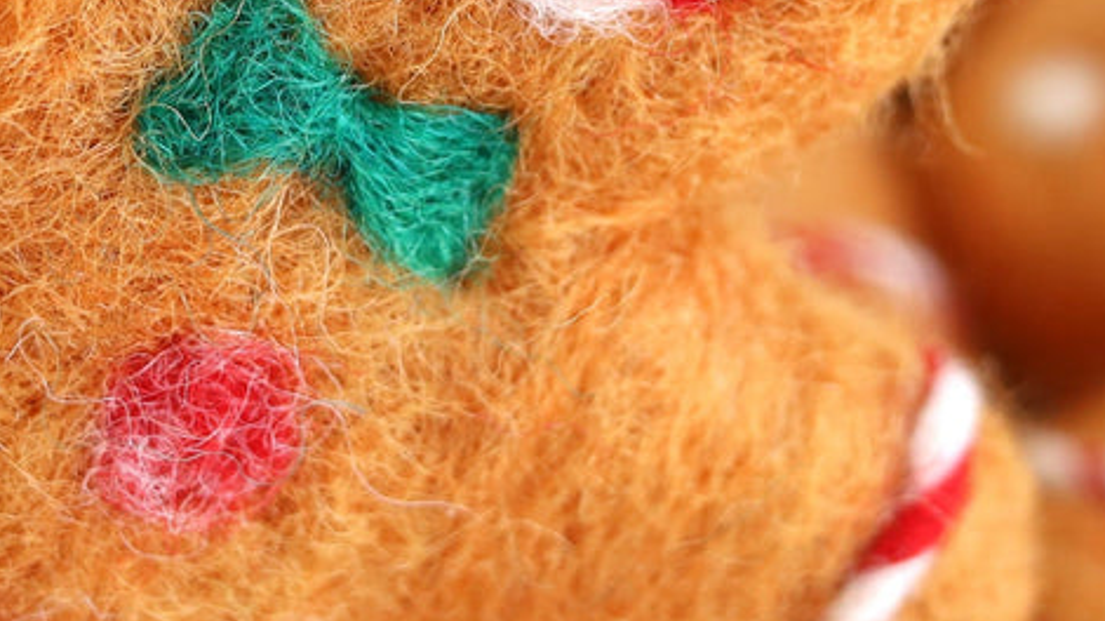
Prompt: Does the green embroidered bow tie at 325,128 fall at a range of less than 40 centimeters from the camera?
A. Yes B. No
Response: A

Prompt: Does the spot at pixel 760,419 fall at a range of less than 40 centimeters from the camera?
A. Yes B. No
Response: A

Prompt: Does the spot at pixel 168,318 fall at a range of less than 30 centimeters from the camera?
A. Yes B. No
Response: A

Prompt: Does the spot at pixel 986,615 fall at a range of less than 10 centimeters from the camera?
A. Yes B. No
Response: B

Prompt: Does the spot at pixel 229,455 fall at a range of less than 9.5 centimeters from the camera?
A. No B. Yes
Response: A

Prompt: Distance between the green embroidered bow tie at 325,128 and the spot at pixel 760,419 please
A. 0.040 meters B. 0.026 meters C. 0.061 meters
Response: B

